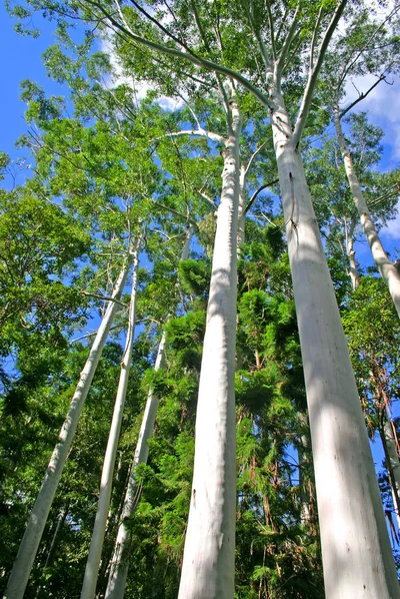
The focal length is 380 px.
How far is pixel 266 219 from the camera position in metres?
14.1

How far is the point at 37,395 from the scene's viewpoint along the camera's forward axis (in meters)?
9.52

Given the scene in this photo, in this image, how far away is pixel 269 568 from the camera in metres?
3.89

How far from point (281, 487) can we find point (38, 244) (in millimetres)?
5149

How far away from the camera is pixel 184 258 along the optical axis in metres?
12.2

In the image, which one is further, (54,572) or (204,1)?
(54,572)

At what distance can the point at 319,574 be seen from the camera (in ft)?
13.1

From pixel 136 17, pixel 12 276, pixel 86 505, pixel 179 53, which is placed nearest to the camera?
pixel 179 53

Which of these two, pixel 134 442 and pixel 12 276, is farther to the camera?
pixel 134 442

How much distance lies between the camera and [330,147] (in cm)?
1561

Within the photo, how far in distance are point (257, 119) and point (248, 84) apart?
7768 mm

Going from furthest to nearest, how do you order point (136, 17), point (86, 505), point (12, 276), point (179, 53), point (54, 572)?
point (86, 505)
point (54, 572)
point (136, 17)
point (12, 276)
point (179, 53)

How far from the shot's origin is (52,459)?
6.76 meters

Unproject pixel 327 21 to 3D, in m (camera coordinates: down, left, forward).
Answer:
(-5.70, -2.61, 7.71)

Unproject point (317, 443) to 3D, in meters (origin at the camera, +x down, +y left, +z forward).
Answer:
(0.71, -0.58, 1.86)

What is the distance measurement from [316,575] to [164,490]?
2.21m

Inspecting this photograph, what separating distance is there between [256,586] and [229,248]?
12.0ft

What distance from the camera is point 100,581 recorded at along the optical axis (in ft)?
31.0

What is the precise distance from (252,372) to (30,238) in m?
4.16

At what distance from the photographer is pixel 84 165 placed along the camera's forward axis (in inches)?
453

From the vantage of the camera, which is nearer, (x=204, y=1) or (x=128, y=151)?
(x=204, y=1)

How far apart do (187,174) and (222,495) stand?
8.64 meters

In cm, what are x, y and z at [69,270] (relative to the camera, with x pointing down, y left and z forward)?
(-81, 358, 1034)
